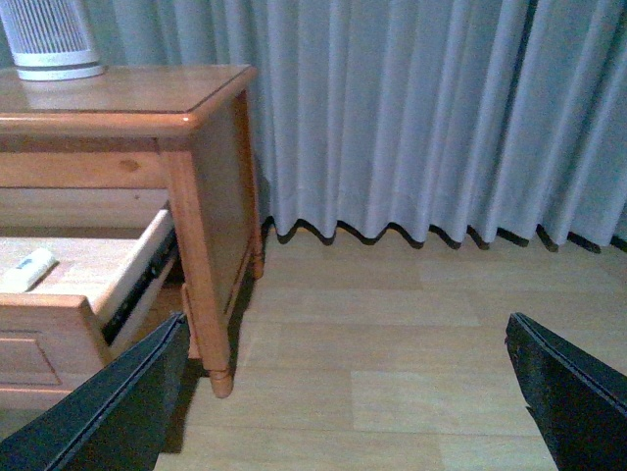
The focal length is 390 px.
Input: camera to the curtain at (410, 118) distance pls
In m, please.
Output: 0.953
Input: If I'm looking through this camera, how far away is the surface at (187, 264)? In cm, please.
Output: 51.2
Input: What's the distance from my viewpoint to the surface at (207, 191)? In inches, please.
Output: 20.0
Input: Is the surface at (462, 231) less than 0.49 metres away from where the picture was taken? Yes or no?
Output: No
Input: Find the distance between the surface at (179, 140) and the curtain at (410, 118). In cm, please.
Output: 66.9
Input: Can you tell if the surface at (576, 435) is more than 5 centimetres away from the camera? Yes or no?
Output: Yes
